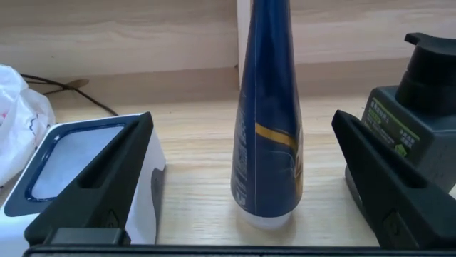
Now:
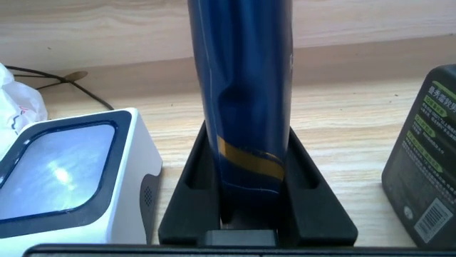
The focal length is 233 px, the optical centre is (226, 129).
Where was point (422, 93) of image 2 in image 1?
[367, 106]
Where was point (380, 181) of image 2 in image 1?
[343, 176]
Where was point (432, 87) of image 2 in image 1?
[373, 102]
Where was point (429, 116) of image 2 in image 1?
[371, 123]
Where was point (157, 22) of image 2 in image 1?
[157, 37]
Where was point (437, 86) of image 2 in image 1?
[375, 101]
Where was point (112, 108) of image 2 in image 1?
[116, 113]
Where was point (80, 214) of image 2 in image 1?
hidden
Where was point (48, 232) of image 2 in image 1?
hidden
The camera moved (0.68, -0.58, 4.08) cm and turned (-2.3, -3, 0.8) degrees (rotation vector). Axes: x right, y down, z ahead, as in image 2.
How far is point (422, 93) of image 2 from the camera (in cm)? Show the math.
In image 1: (367, 106)
Lens distortion: small
Corrected for the turn = (367, 106) rotated by (2.3, 3, -0.8) degrees = (385, 93)
Shift in x = 385 - 422 = -37 px
Pixels from centre = 385 - 226 = 159 px
Depth = (focal length * move right - pixels from centre * move ahead) / shift = (233 * 0.68 - 159 * 4.08) / (-37) = (158.44 - 648.72) / (-37) = -490.28 / (-37) = 13.3 cm
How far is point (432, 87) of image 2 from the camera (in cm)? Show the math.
In image 1: (373, 102)
Lens distortion: small
Corrected for the turn = (373, 102) rotated by (2.3, 3, -0.8) degrees = (391, 89)
Shift in x = 391 - 432 = -41 px
Pixels from centre = 391 - 226 = 165 px
Depth = (focal length * move right - pixels from centre * move ahead) / shift = (233 * 0.68 - 165 * 4.08) / (-41) = (158.44 - 673.2) / (-41) = -514.76 / (-41) = 12.6 cm
